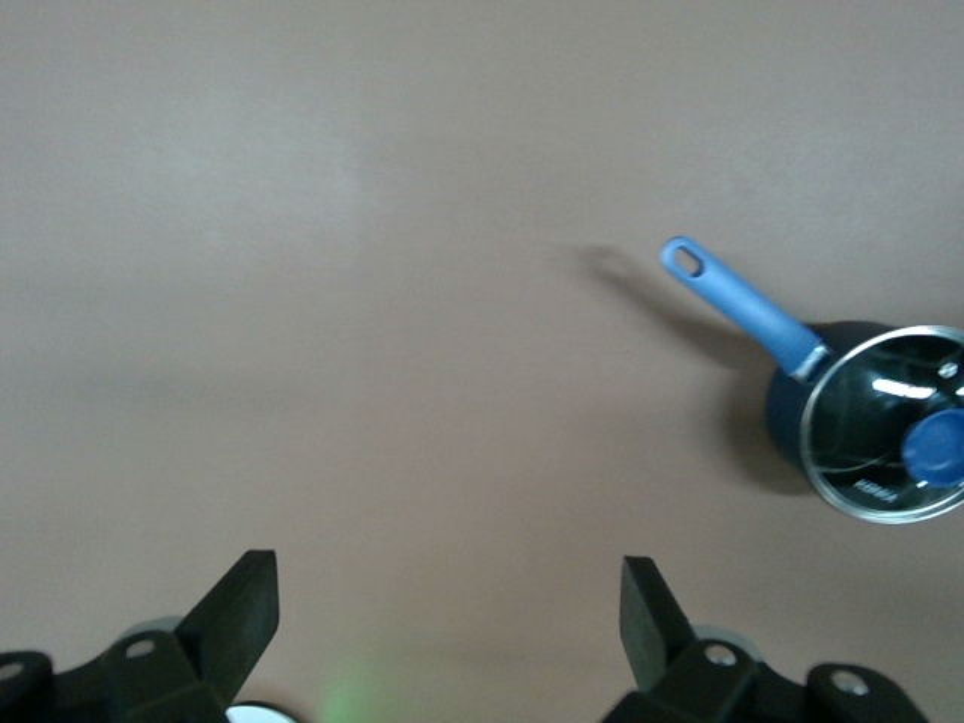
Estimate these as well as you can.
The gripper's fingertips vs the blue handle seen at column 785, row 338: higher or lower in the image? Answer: lower
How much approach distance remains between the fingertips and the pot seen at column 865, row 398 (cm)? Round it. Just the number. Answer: 31
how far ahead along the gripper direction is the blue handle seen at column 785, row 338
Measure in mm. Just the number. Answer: 305
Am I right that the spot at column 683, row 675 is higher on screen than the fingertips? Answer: no
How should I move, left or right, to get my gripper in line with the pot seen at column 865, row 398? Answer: right
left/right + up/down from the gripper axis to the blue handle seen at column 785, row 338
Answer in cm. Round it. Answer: right by 25; up by 6
